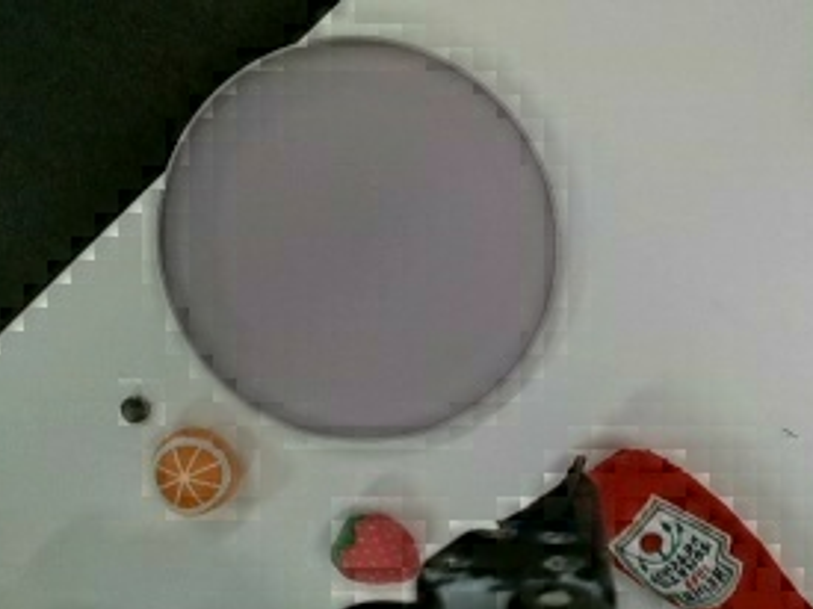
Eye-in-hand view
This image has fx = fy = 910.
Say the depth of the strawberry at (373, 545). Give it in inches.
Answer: The depth is 22.7 in.
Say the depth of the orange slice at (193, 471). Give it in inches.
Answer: The depth is 22.4 in.
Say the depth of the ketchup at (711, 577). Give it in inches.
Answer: The depth is 22.3 in.
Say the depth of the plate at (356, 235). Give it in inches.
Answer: The depth is 21.2 in.
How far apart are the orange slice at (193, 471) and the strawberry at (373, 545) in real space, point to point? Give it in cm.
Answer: Roughly 12.1 cm in a straight line.
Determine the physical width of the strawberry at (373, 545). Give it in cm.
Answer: My estimate is 5.4 cm.
